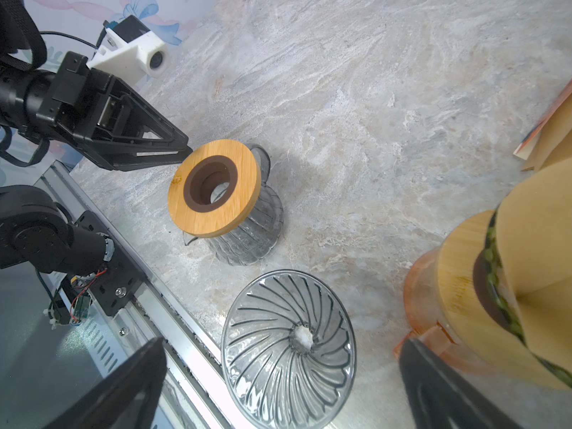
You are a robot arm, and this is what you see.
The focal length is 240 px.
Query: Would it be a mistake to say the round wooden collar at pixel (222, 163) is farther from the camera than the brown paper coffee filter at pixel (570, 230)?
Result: No
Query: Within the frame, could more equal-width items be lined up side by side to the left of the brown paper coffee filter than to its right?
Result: Yes
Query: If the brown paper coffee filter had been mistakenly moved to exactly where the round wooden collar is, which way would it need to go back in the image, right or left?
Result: Right
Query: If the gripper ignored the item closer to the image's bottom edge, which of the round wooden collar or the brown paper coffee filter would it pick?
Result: The round wooden collar
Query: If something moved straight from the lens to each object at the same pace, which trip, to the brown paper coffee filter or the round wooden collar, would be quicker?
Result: The brown paper coffee filter
